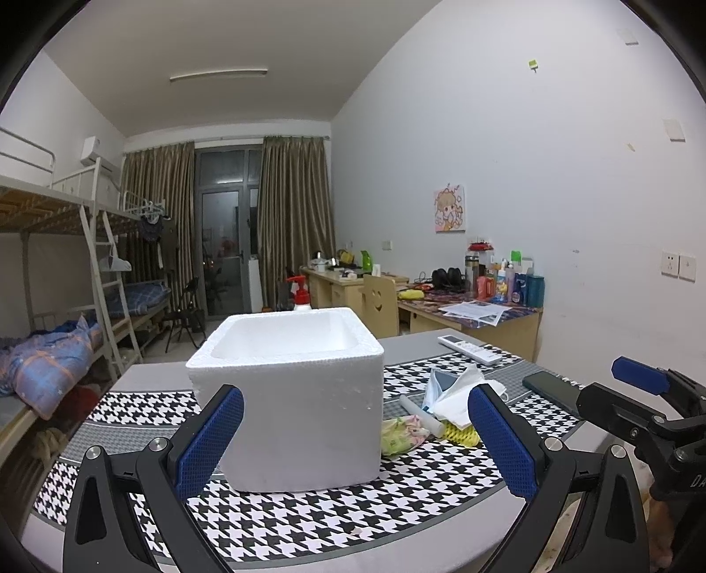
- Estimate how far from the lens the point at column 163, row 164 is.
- I'd estimate 2.841 metres.
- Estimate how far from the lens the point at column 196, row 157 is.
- I'd estimate 3.129 metres.
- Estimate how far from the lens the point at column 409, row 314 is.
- I'd estimate 1.283 metres.
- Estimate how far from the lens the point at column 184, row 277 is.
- I'd estimate 3.323 metres.
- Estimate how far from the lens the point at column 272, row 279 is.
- I'd estimate 3.813 metres.
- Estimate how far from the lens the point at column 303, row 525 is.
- I'd estimate 0.198 metres.
